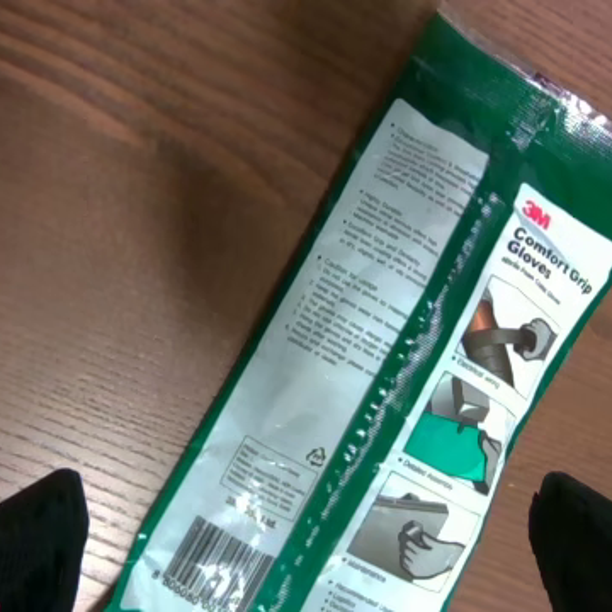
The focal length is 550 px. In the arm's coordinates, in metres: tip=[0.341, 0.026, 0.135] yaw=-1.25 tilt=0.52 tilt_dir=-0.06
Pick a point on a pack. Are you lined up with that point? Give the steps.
Pack: pixel (439, 340)
Where the gripper would land: (233, 398)
Error right in the image ≈ 0.086 m
Error up in the image ≈ 0.024 m
Image right, in the arm's axes = (cos(yaw), sin(yaw)) = (cos(-1.25), sin(-1.25)) = (0.315, -0.949)
Image up, in the arm's axes = (-sin(yaw), cos(yaw)) = (0.949, 0.315)
Move = error right · image right + error up · image up = 0.086 · (0.315, -0.949) + 0.024 · (0.949, 0.315) = (0.050, -0.074) m
Goal = tip + move = (0.341, 0.026) + (0.050, -0.074) = (0.391, -0.048) m
Distance to move = √(0.050² + (-0.074)²) = 0.089 m
Lined up (within 0.02 m)? 0.089 ≥ 0.02, so no
